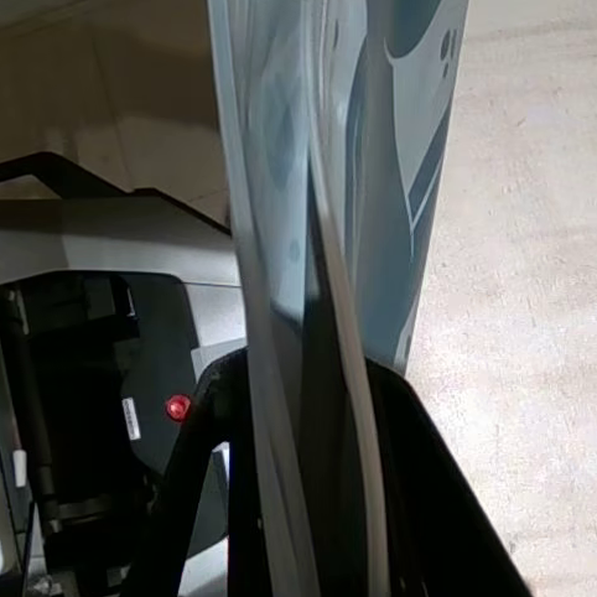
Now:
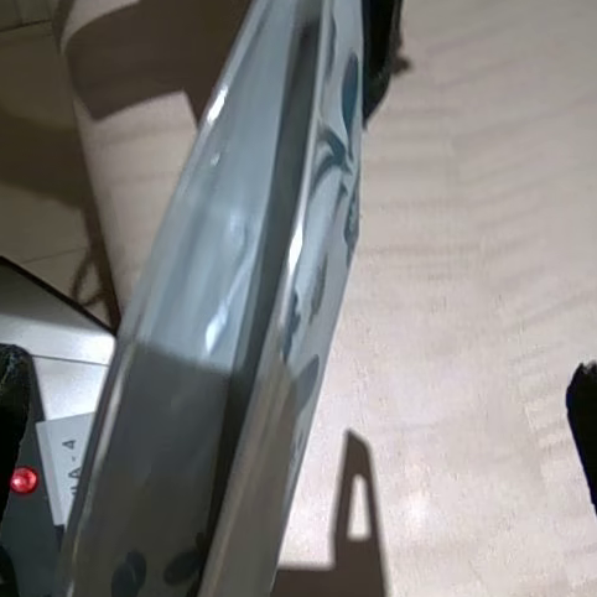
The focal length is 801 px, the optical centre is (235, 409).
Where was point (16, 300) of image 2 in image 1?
[167, 228]
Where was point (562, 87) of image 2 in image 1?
out of view
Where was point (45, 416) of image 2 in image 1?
[199, 343]
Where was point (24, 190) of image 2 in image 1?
[176, 131]
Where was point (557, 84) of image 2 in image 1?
out of view
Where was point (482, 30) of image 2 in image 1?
out of view
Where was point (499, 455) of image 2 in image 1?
out of view
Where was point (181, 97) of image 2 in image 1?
out of view
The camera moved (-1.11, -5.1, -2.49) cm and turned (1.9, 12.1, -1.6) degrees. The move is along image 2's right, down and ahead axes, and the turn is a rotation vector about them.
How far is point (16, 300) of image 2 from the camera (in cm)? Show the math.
Same point in image 1: (167, 228)
Lens distortion: small
Corrected for the turn = (167, 228) rotated by (-1.9, -12.1, 1.6) degrees = (-3, 245)
Shift in y = 245 - 300 = -55 px
Pixels from centre = 245 - 409 = -164 px
Depth = (focal length * move down - pixels from centre * move ahead) / shift = (801 * (-5.1) - (-164) * (-2.49)) / (-55) = (-4085.1 - 408.36) / (-55) = -4493.46 / (-55) = 81.7 cm
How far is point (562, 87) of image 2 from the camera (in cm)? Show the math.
Same point in image 1: out of view, so can't triangulate
Depth by eye: about 30.1 cm
